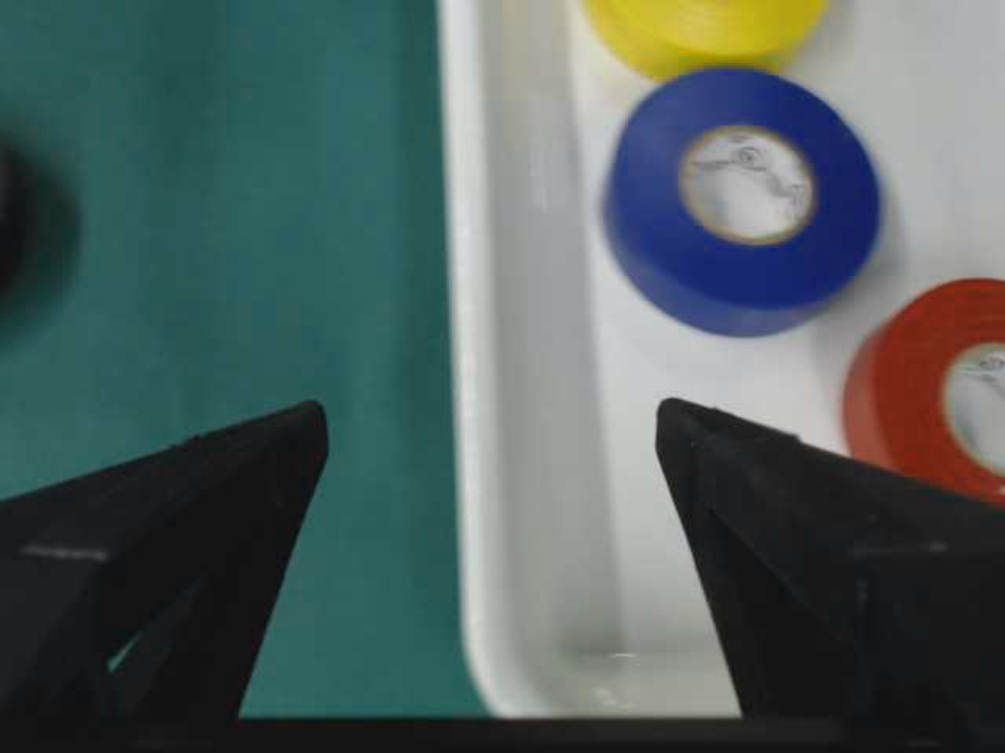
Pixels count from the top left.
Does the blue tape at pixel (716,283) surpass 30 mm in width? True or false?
True.
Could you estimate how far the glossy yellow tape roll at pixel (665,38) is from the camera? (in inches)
11.3 in.
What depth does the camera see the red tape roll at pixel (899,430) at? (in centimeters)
25.2 cm.
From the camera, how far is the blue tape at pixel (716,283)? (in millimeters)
261 mm.
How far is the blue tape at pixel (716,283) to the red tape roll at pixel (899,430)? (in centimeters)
5.8 cm.
